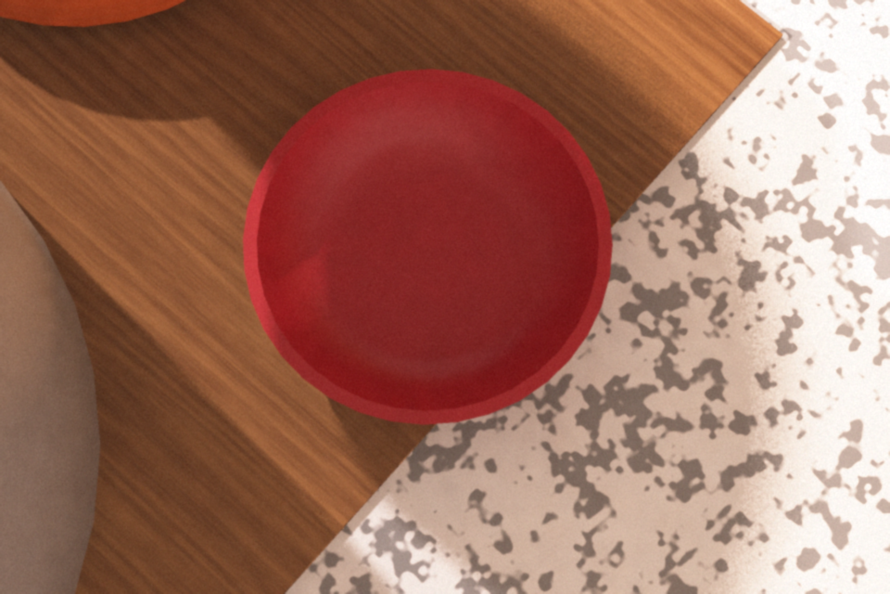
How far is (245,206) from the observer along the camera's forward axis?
1.260ft

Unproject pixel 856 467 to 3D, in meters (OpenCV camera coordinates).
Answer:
(0.092, 0.038, 0.370)

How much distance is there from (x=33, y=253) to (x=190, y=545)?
0.07 meters

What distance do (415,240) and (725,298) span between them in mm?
72

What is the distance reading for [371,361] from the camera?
1.208 feet

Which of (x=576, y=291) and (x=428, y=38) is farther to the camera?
(x=428, y=38)

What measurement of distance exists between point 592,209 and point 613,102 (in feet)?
0.12

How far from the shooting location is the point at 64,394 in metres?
0.33

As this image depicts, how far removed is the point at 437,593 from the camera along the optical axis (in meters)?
0.36

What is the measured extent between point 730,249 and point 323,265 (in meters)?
0.09

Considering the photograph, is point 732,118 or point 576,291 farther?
point 732,118

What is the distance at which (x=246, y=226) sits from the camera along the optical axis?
1.191 feet

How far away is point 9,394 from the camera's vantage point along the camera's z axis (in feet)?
0.94

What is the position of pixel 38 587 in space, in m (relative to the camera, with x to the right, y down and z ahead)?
(-0.080, 0.057, 0.328)

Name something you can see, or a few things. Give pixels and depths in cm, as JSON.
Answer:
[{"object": "bowl", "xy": [427, 246], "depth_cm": 37.7}]

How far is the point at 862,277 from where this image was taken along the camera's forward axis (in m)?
0.38

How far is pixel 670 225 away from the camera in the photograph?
385 millimetres
